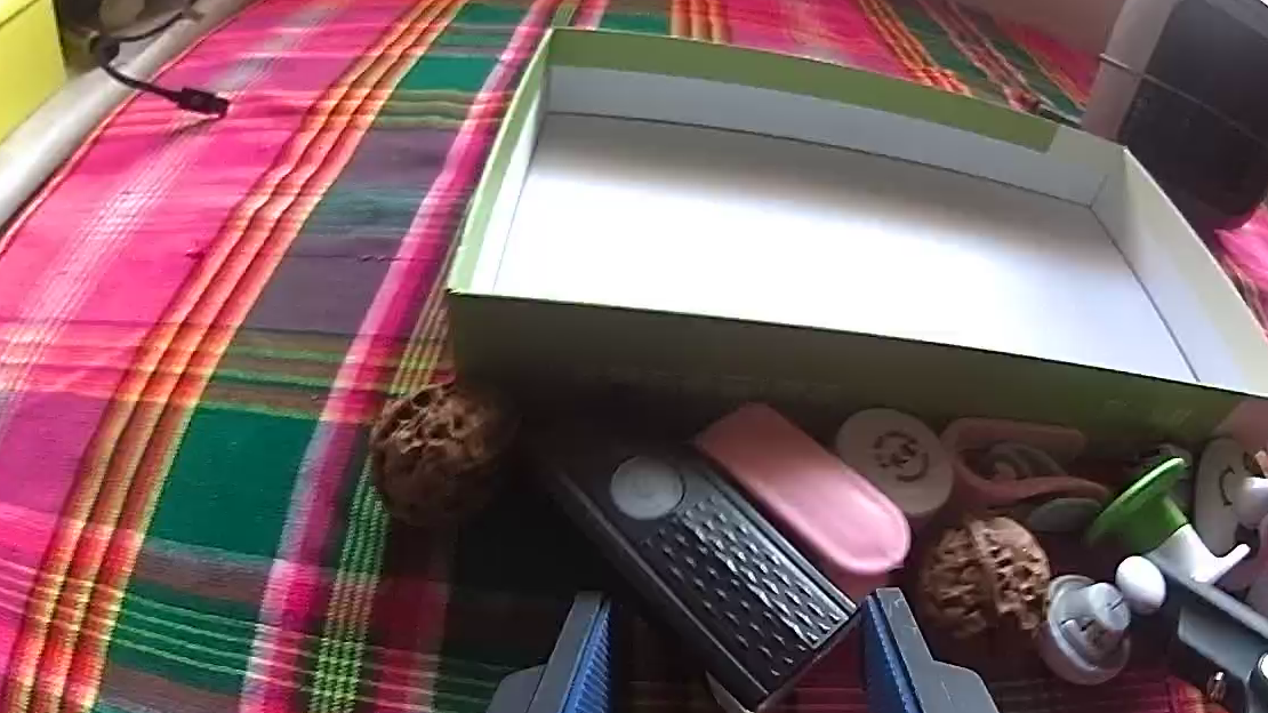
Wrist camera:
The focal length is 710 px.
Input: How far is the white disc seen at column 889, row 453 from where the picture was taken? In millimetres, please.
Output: 141
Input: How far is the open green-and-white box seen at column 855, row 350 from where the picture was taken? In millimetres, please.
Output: 139
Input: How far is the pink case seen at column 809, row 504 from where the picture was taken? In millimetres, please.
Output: 125
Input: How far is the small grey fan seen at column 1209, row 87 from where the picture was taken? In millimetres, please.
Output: 254
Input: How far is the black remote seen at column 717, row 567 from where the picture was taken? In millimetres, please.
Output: 114
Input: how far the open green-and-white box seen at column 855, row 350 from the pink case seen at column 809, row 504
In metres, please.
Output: 0.034
